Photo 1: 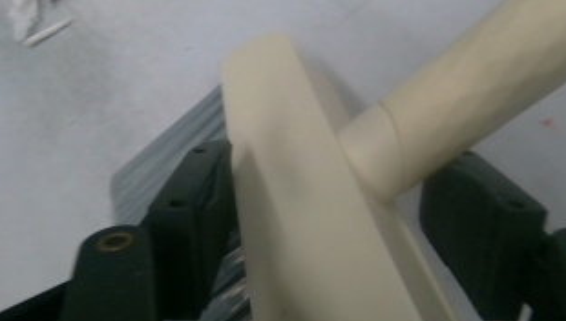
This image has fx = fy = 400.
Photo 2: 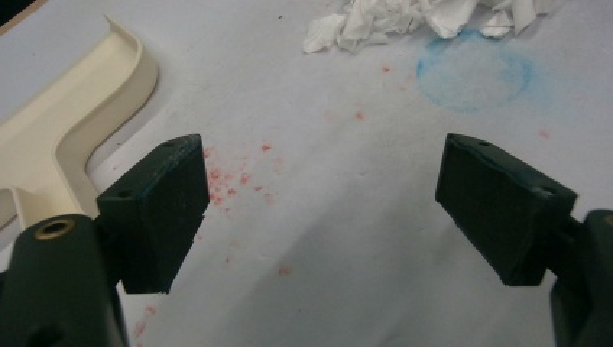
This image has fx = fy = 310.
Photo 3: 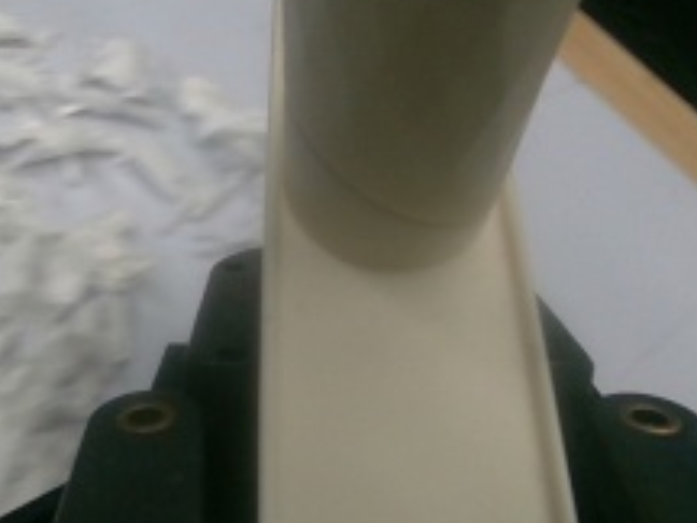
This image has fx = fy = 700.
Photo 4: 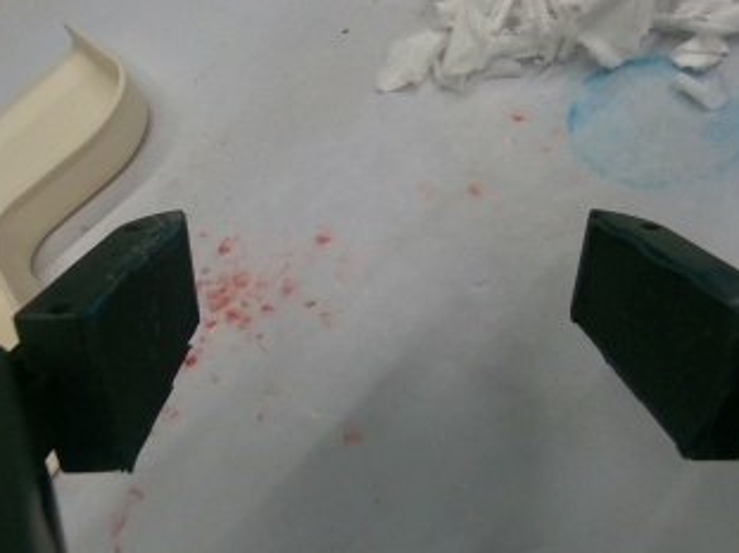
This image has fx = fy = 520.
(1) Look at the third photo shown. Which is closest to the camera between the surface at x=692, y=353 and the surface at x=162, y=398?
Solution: surface at x=162, y=398
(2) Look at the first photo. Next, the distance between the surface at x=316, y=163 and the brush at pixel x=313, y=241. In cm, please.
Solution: 1.9
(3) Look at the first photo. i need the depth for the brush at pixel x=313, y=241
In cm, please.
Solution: 7.6
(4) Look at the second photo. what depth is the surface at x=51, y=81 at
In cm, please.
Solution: 22.7
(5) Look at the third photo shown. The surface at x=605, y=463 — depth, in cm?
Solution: 7.1
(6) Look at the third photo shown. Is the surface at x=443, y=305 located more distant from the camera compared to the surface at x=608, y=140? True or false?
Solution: False
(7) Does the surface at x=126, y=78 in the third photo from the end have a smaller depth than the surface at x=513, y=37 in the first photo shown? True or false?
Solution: False
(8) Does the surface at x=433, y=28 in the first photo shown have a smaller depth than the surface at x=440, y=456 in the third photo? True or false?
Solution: False
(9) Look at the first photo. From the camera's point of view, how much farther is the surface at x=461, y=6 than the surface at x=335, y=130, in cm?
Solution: 5.8
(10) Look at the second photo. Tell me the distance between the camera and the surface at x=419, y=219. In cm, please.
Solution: 11.3
